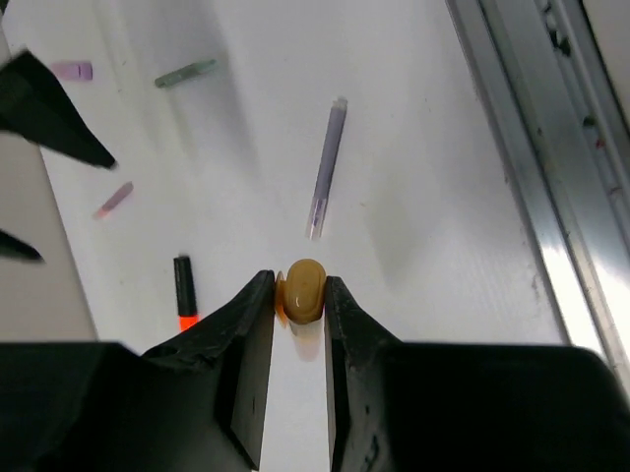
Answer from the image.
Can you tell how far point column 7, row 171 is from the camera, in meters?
0.642 m
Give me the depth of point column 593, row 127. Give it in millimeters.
226 mm
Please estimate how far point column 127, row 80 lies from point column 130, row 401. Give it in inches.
21.2 in
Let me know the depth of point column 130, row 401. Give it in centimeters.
4.4 cm
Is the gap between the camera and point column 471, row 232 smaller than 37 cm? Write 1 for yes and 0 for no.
1
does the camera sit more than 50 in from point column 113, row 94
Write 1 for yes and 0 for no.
0
